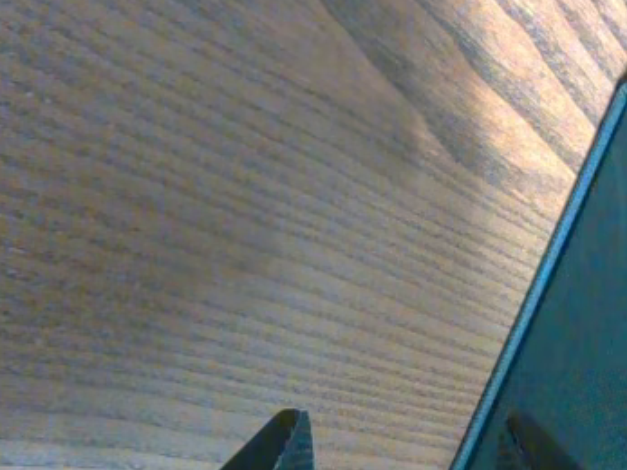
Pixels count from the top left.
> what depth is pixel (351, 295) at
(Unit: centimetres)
I'd say 13.6 cm.
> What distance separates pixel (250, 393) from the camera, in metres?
Pixel (250, 393) sits about 0.129 m away.
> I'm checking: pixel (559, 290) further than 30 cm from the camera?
no
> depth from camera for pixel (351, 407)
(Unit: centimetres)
I'd say 14.4 cm.
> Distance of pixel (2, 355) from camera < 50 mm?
no
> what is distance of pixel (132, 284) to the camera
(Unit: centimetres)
The camera is 11.1 cm from pixel (132, 284).
